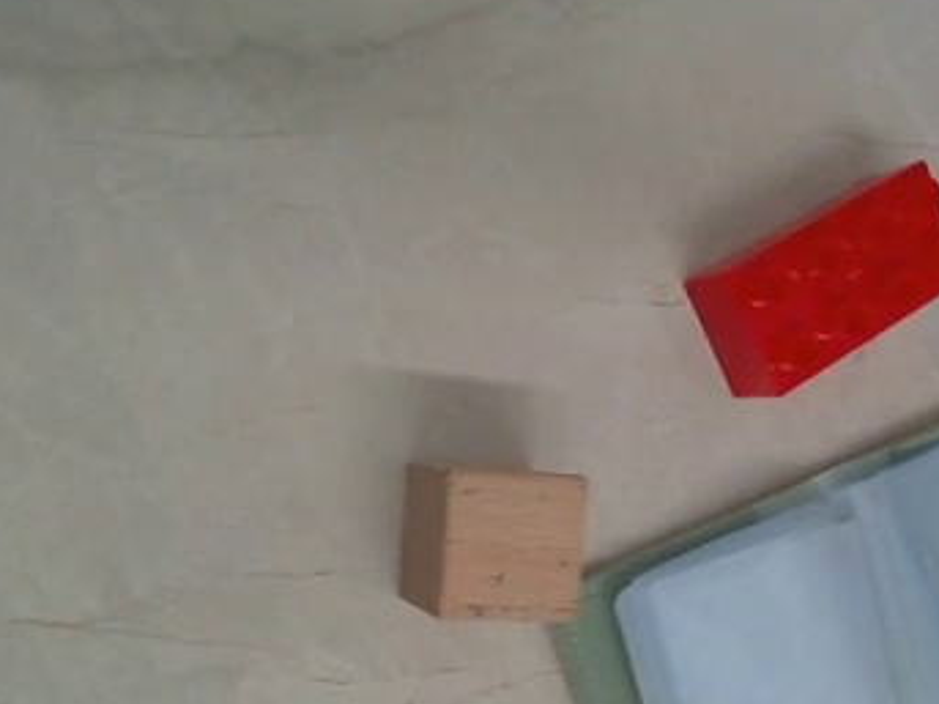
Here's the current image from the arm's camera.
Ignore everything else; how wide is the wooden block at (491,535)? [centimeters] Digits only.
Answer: 3.9
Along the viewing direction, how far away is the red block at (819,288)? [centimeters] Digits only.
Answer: 24.8
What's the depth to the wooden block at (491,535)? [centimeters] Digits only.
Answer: 21.1
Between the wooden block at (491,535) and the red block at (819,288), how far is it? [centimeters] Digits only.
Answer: 10.0
